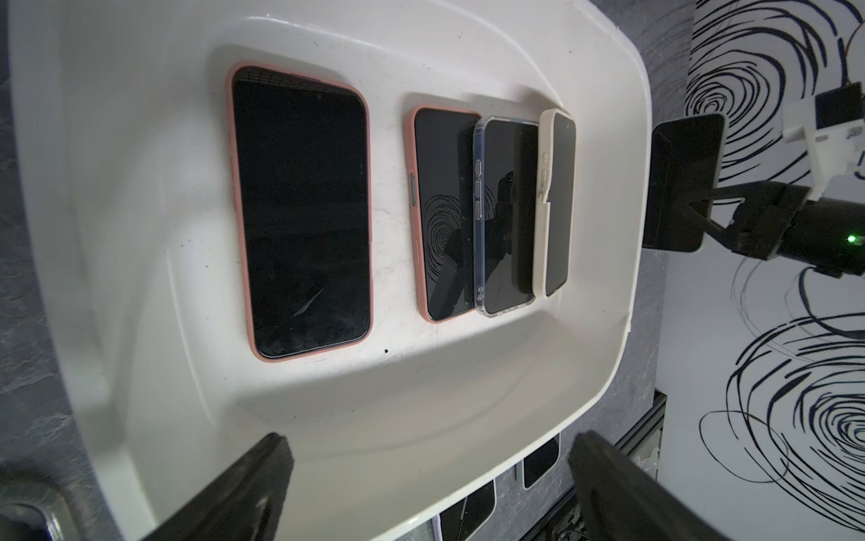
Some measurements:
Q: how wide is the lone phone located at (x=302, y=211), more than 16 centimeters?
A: No.
